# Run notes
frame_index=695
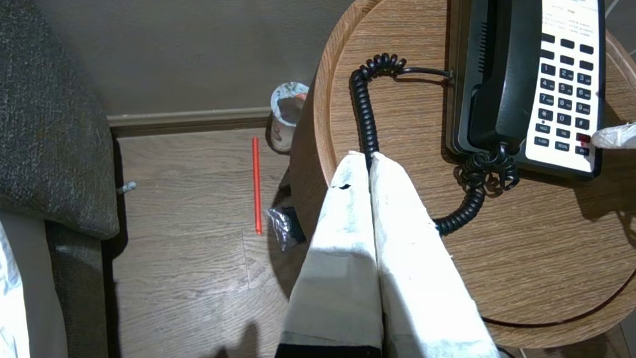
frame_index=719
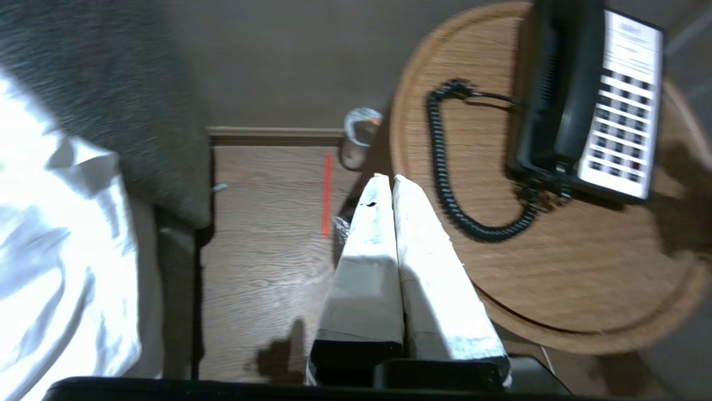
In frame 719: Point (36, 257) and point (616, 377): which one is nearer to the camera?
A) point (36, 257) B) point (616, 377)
A
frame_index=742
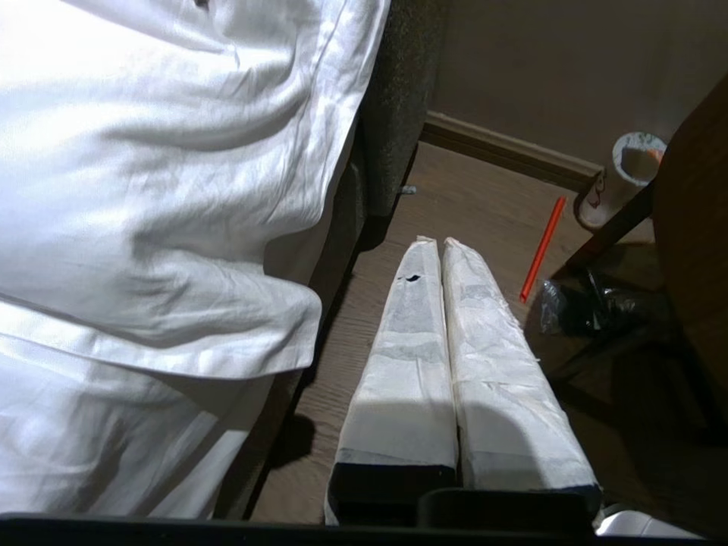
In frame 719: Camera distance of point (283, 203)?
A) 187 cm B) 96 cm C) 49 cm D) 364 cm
B
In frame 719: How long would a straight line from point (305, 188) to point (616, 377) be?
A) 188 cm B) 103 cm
B
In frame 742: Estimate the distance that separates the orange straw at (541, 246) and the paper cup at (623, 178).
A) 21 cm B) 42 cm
A
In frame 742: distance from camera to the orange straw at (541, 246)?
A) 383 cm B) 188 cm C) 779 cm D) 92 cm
D
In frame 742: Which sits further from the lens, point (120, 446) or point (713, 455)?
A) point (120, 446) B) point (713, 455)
B
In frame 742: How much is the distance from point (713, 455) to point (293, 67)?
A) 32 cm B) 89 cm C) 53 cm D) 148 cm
B
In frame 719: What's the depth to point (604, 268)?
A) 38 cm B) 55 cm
A
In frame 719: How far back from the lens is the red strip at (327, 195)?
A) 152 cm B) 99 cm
B
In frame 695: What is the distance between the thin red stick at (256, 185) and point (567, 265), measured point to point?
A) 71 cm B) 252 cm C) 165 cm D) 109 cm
A
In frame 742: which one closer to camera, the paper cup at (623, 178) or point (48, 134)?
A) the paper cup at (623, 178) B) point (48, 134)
B
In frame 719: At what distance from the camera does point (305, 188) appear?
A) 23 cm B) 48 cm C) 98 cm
C
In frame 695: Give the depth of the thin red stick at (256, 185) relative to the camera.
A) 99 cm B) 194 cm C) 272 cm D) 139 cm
A
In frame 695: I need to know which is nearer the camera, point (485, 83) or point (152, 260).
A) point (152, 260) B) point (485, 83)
B
